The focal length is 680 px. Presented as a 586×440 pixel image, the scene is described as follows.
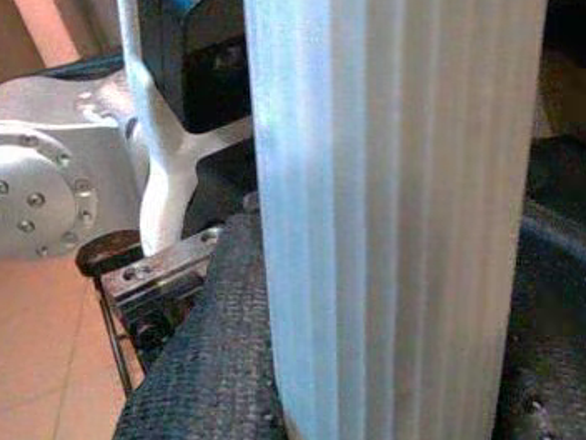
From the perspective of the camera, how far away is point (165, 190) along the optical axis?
16.9 cm

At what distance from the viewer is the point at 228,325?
0.067 meters

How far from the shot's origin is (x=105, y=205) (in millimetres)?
235

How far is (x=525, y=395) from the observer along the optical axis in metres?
0.063

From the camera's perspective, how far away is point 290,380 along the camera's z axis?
62 millimetres

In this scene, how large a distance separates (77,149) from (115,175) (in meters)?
0.015

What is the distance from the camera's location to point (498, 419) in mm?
65

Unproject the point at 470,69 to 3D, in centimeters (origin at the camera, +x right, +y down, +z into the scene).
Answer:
(1.7, -1.5, 6.4)

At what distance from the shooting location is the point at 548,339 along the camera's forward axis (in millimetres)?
68

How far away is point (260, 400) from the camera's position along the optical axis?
62 millimetres

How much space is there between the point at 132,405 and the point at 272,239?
0.020 meters

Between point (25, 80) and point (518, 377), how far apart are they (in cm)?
23.6

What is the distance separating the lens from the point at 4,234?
0.244 metres

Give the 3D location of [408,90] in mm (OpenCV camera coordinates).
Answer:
(11, -13, 64)

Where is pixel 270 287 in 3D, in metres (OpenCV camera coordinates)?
(-0.002, 0.006, 0.062)
